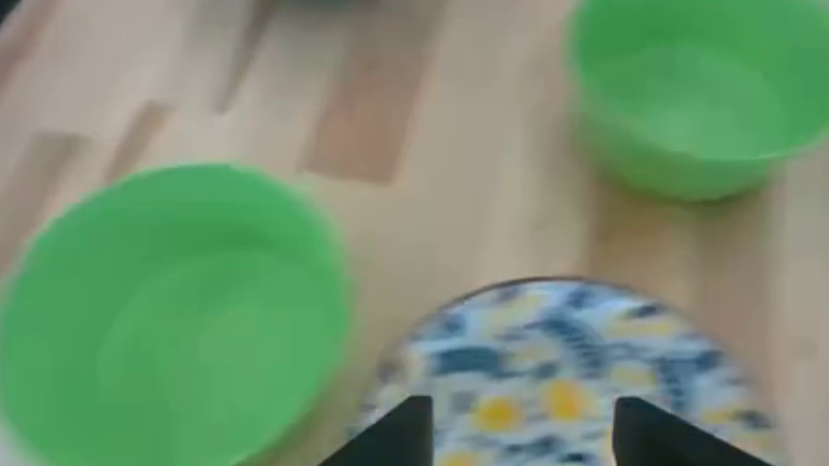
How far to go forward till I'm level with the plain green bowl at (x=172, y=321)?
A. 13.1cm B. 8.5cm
A. 13.1cm
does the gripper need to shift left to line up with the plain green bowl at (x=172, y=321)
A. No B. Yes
B. Yes
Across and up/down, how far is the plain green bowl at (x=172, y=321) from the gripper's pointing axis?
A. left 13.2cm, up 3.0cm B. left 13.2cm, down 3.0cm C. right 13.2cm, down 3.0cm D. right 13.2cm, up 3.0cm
B. left 13.2cm, down 3.0cm
